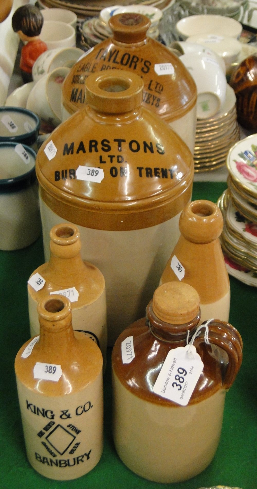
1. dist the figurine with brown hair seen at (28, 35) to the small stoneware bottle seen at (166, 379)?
82.8 centimeters
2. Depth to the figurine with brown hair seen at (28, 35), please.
138.2 centimeters
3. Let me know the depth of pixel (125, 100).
87.7 centimeters
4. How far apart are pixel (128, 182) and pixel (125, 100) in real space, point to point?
9.9 centimeters
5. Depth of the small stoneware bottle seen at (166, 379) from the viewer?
80.3 centimeters
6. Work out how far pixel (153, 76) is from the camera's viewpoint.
99.9 centimeters
